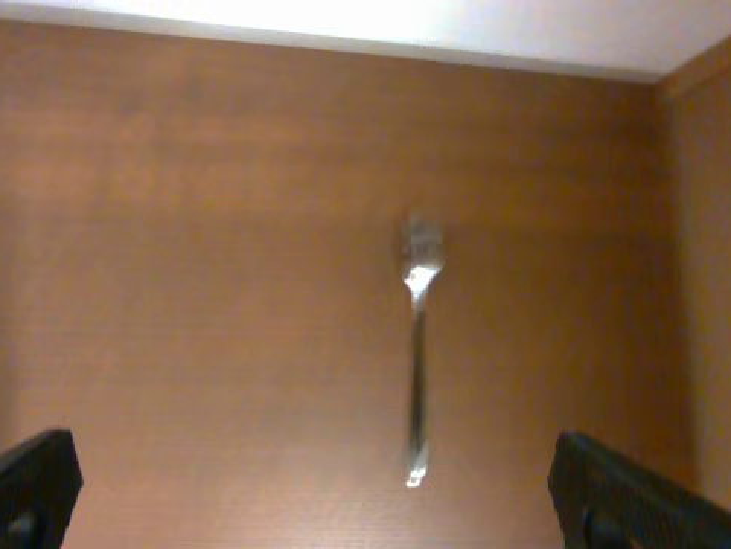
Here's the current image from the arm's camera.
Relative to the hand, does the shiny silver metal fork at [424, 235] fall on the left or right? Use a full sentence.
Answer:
Measured against the claw, the shiny silver metal fork at [424, 235] lies right.
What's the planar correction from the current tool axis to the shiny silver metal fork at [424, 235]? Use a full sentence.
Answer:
In the end effector's frame, pointing the fingers straight at the shiny silver metal fork at [424, 235] calls for a shift of 8.9 centimetres right and 6.5 centimetres down.
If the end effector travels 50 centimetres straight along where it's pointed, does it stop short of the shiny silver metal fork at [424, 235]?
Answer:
no
